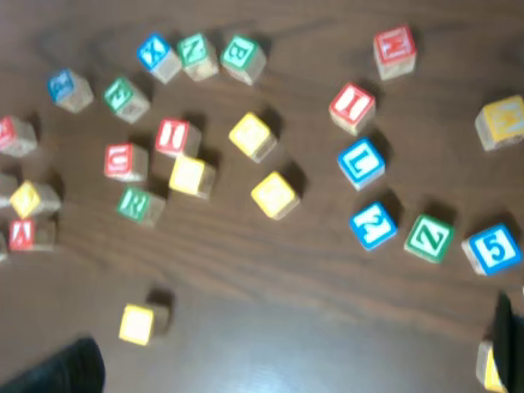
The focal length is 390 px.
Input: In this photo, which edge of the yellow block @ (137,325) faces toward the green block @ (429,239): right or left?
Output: right
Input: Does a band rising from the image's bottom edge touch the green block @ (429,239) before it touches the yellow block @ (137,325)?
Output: no
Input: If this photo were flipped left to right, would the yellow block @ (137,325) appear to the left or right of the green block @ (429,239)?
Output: right
